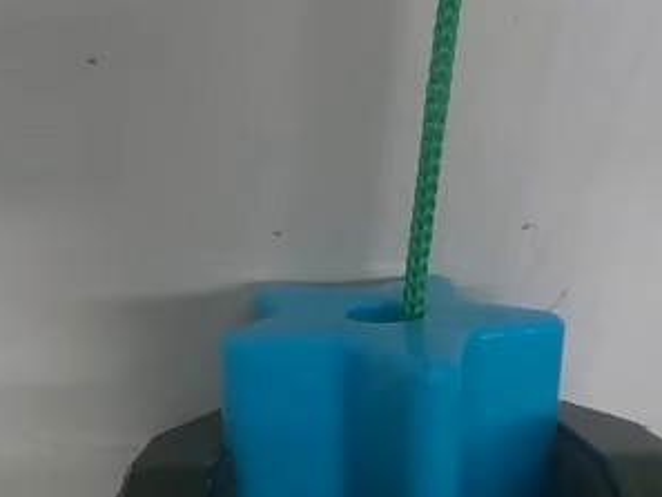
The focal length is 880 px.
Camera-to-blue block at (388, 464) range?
That's 0.076 metres.
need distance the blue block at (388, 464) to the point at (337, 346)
The distance is about 0.012 metres.
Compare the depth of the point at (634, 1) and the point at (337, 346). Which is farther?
The point at (634, 1) is further.
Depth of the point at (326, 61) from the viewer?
The point at (326, 61) sits about 0.102 metres away.
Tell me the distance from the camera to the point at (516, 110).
It's 0.105 metres away.
